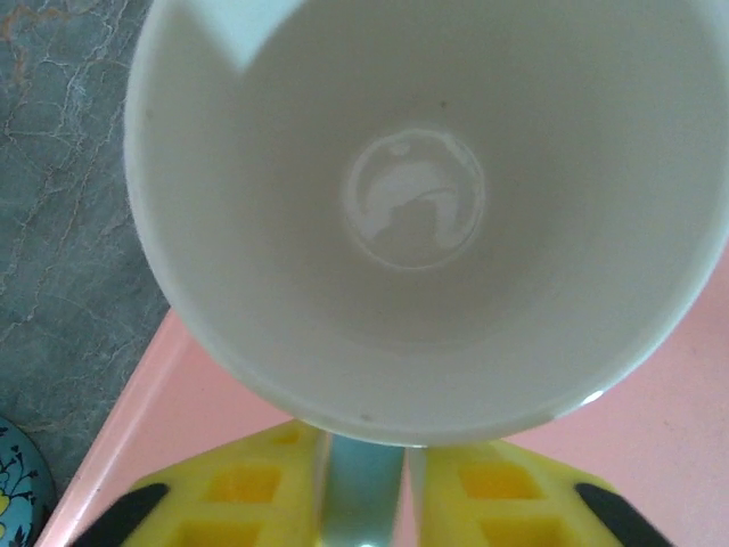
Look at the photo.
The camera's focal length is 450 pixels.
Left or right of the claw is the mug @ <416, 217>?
Looks like right.
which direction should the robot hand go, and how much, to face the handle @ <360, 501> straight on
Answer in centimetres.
0.2 centimeters left and 0.1 centimeters down should do it.
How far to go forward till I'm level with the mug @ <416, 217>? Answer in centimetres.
5.9 centimeters along the approach axis.
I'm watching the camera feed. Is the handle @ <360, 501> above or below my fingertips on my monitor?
The handle @ <360, 501> appears below the fingertips in the camera image.
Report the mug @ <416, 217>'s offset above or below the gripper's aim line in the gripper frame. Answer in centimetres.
Approximately 2.8 centimeters up.
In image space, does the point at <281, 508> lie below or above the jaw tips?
In the image, the point at <281, 508> is below the jaw tips.
